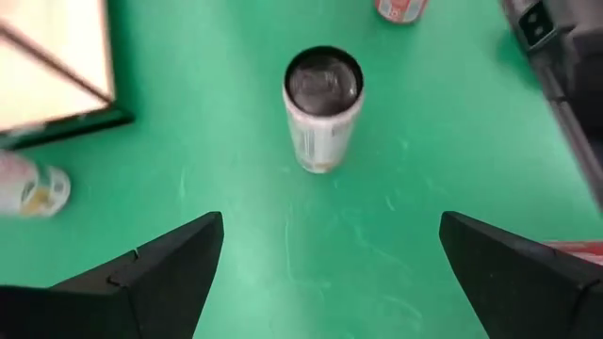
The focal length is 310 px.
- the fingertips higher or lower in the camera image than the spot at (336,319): higher
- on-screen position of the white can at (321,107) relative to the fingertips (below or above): above
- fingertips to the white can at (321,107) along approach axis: 114 mm
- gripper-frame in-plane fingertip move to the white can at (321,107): 1 mm to the right; 25 mm up
